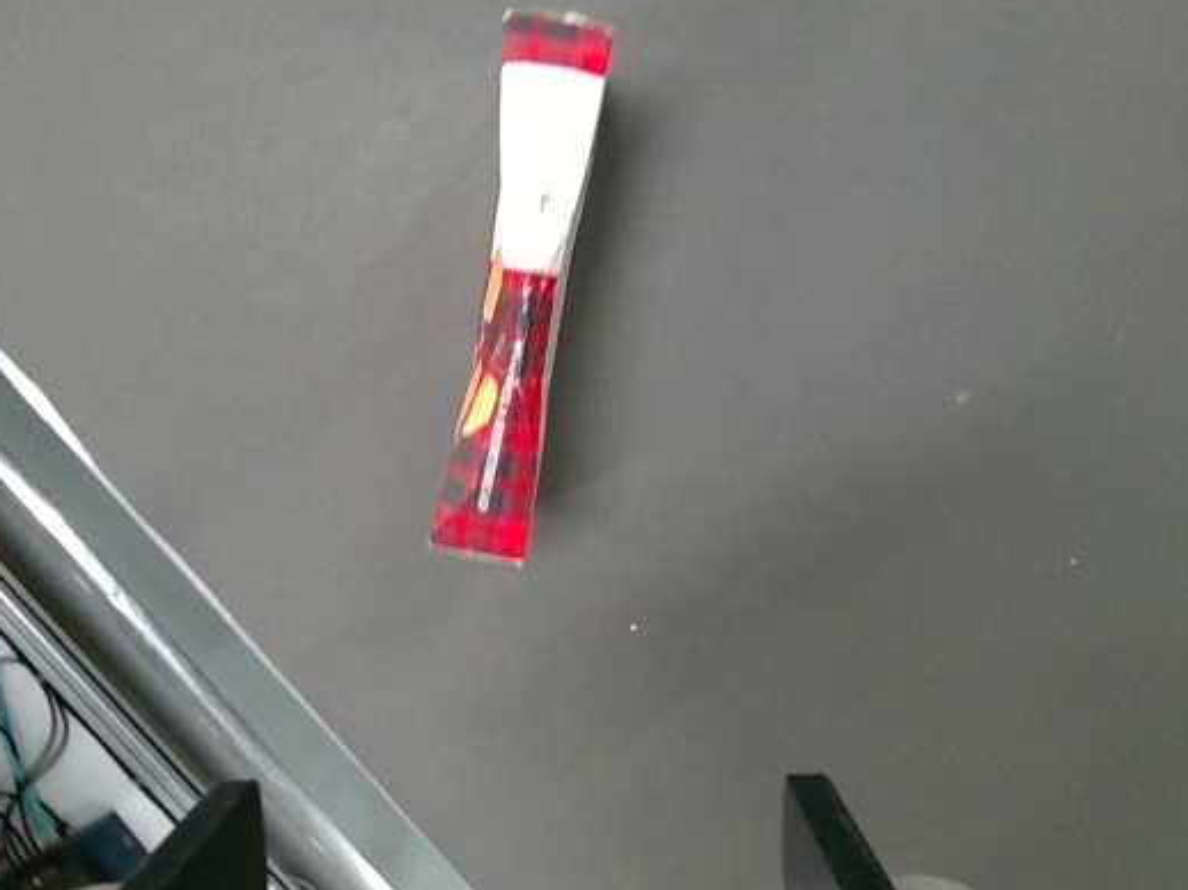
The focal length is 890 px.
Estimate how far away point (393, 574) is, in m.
0.486
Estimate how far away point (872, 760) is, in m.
0.512
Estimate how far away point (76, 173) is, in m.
0.436
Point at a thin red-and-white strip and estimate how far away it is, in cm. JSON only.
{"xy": [519, 287], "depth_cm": 33.7}
